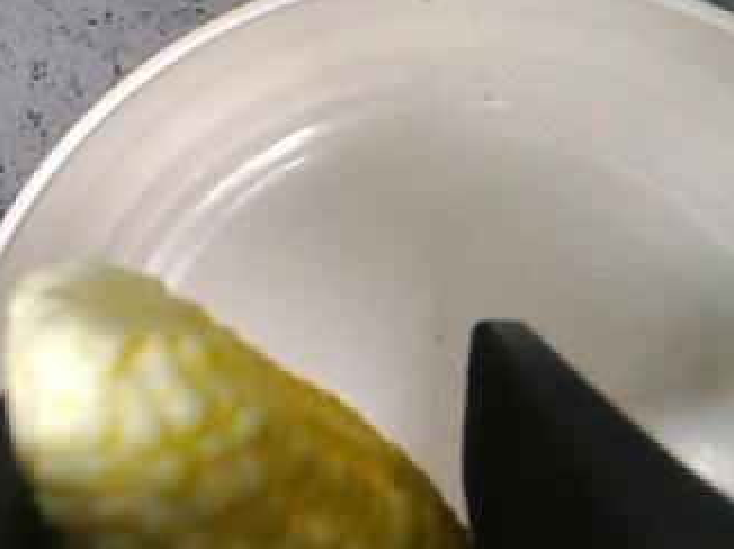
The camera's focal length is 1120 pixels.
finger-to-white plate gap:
10.2 centimeters
